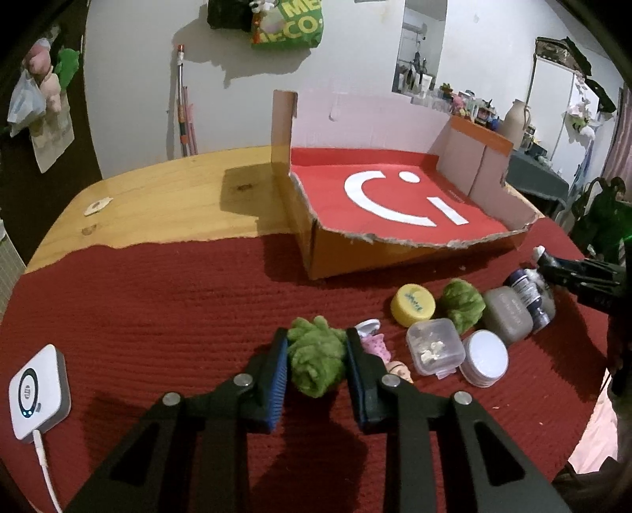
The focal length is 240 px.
the red mat at column 158, row 316 depth from viewpoint - 14.1 cm
distance from camera to the open cardboard box at column 356, row 261 - 15.7 cm
more distant of the green plush toy at column 316, row 363 / the white round tin at column 485, row 358 - The white round tin
nearer the camera, the pink toy at column 375, row 343 or the point at column 263, row 143 - The pink toy at column 375, row 343
closest between the point at column 179, row 156 and the yellow lid at column 413, row 305 - The yellow lid at column 413, row 305
the point at column 441, row 145 camera depth - 32.2 cm
